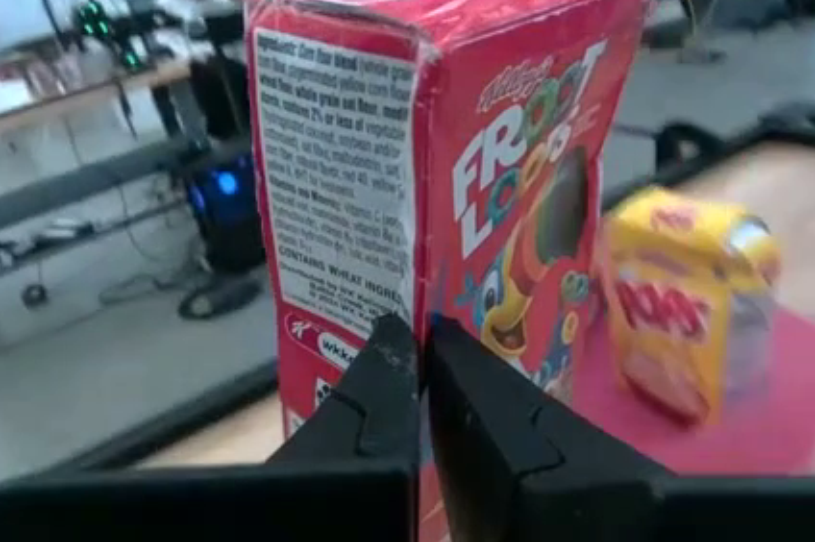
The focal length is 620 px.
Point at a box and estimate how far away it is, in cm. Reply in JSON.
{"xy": [692, 270], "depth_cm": 26.3}
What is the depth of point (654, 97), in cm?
310.3
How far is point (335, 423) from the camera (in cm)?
6.8
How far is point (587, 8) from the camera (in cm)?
10.9
